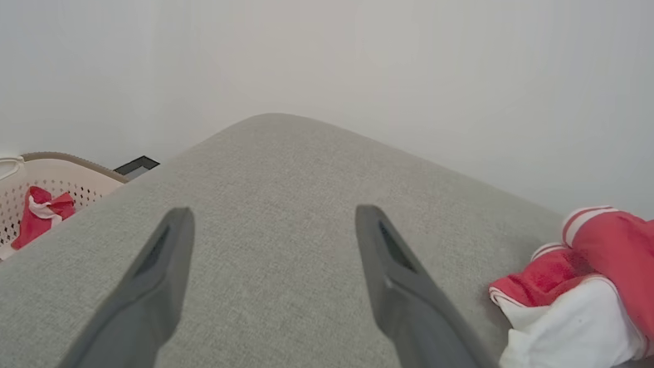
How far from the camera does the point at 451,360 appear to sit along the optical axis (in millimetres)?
69

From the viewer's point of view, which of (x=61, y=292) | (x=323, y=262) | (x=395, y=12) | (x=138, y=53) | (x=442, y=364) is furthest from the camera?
(x=138, y=53)

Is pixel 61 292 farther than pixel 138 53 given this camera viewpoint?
No

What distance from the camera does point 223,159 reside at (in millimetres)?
414

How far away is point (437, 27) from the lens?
0.61 metres

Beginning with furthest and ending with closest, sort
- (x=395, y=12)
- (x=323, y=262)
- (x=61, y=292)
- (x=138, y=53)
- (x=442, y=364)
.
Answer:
(x=138, y=53), (x=395, y=12), (x=323, y=262), (x=61, y=292), (x=442, y=364)

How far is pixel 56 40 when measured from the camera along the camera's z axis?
587 millimetres

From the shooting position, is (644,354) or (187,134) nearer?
(644,354)

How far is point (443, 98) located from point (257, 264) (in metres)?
0.47

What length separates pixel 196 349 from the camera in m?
0.24

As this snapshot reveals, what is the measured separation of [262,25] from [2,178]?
1.635 feet

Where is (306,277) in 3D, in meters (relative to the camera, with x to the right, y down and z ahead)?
(-0.015, 0.066, 0.297)

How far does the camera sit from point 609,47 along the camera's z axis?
0.56m

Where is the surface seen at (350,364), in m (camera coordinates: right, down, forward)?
(0.013, 0.106, 0.253)

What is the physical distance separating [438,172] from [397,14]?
28.5 cm

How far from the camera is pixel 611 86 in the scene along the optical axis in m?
0.58

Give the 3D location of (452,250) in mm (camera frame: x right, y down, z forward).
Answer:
(102, 54, 356)

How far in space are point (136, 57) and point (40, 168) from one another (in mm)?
287

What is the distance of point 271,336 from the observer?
0.25 m

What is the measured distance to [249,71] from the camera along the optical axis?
0.75 metres

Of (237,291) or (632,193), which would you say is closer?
(237,291)

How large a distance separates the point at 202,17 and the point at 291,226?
0.57 meters

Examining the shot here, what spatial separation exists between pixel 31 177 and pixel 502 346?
28.31 inches
